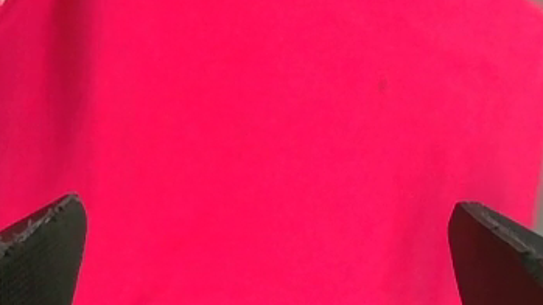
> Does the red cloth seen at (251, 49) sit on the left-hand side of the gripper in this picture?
Yes.
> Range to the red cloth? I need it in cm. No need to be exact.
The z-distance from the camera to the red cloth is 38 cm.
